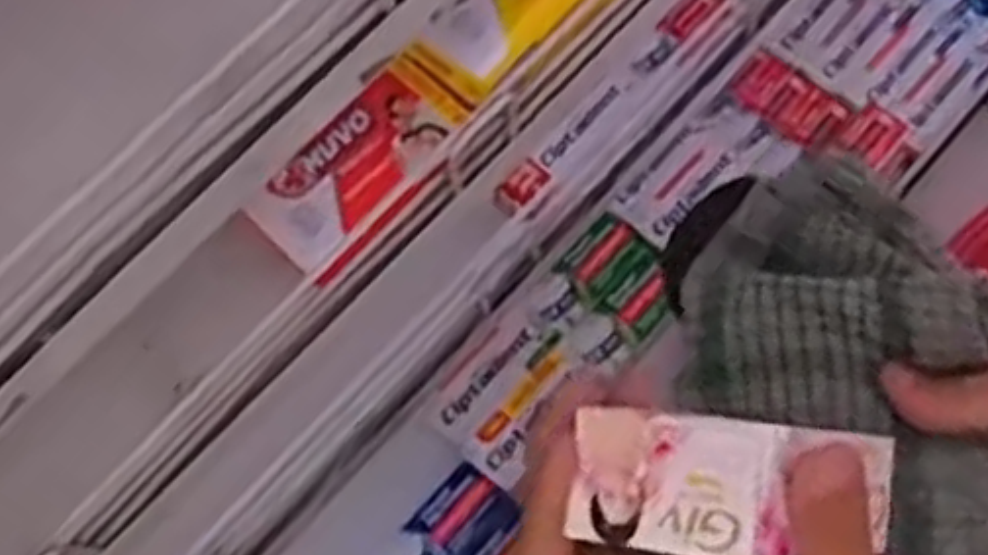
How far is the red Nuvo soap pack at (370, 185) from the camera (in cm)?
49.4
